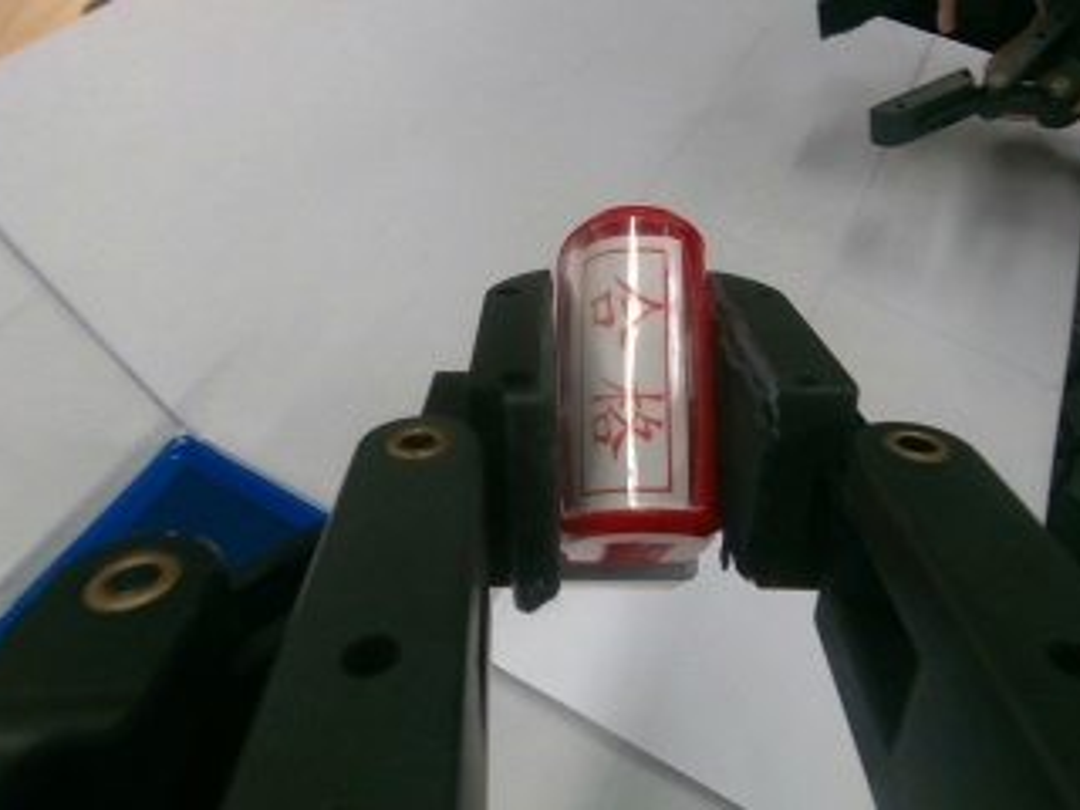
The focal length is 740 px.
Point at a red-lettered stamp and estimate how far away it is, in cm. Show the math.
Position in the image: (629, 383)
Edge pixels: (634, 207), (634, 565)
Size in the image = 565 - 207 = 358 px
True size: about 5.2 cm
Distance from the camera = focal length * true size / size in the image = 740 * 5.2 / 358 = 10.7 cm
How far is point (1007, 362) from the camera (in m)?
0.31
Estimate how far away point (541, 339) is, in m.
0.10
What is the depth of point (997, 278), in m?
0.34
